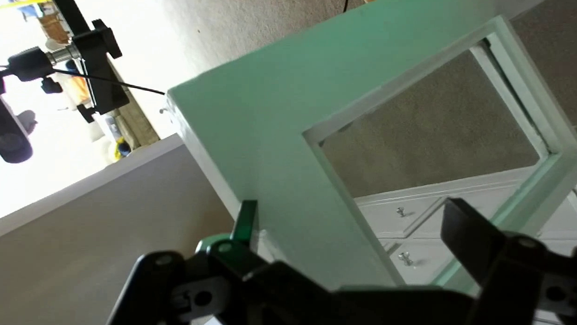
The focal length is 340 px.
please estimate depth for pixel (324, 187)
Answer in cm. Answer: Approx. 17.2 cm.
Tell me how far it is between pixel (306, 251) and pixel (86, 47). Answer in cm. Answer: Approx. 32.8 cm.
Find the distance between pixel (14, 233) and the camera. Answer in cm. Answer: Approx. 209.1 cm.
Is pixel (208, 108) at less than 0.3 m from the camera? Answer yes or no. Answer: Yes.
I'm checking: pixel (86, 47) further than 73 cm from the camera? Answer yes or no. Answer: No.
